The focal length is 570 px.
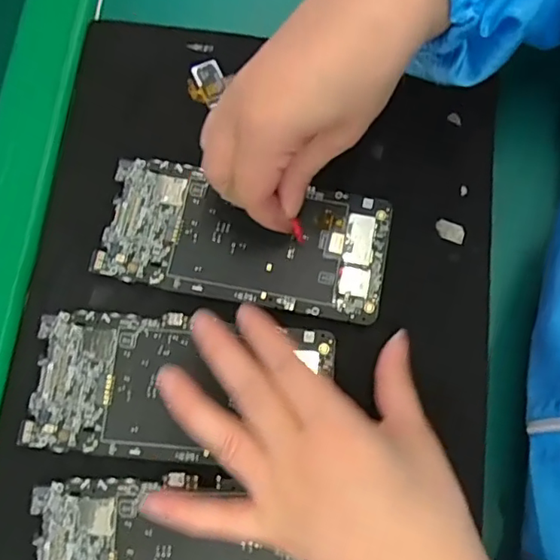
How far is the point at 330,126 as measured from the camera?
9.80 inches

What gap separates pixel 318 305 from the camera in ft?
1.009

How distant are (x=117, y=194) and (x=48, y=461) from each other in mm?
146

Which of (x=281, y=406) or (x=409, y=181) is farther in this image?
(x=409, y=181)

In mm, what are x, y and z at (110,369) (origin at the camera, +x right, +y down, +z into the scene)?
(-89, 47, 299)

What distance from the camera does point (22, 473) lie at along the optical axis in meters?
0.287

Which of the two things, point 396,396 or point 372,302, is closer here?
point 396,396

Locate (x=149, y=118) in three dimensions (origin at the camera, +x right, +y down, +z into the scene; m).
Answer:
(-0.077, -0.095, 0.336)

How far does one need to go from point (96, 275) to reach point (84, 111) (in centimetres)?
10.3

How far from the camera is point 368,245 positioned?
315 millimetres

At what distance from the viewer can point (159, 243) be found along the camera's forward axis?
1.035ft

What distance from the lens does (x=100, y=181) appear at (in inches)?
12.90

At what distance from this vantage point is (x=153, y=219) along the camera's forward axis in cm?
31.9

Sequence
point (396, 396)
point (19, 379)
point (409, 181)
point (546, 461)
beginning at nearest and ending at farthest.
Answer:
point (546, 461), point (396, 396), point (19, 379), point (409, 181)

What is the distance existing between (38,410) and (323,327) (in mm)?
154

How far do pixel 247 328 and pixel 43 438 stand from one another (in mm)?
121

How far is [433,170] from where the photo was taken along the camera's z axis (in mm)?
336

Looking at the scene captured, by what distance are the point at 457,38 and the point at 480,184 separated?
0.340 ft

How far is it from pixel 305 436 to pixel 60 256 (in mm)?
174

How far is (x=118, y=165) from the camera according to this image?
32.7 centimetres

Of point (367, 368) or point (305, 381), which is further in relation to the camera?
point (367, 368)

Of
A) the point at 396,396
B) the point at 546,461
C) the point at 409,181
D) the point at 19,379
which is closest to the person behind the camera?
the point at 546,461

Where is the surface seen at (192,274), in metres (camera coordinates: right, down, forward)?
(-0.048, -0.003, 0.312)
